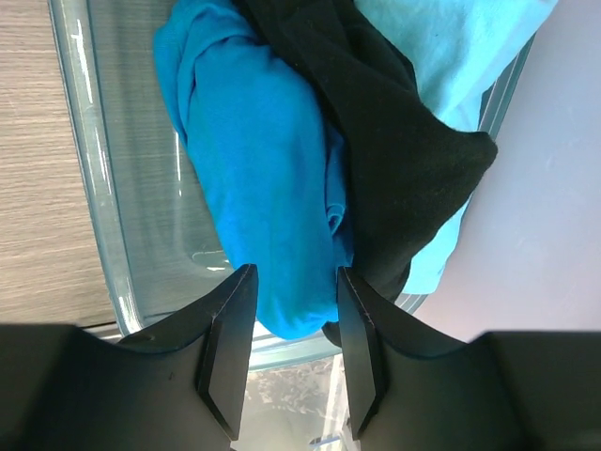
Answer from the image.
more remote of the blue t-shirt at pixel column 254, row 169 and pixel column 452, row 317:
pixel column 452, row 317
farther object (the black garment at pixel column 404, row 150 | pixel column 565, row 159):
pixel column 565, row 159
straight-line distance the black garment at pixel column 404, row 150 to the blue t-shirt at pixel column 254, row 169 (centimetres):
8.6
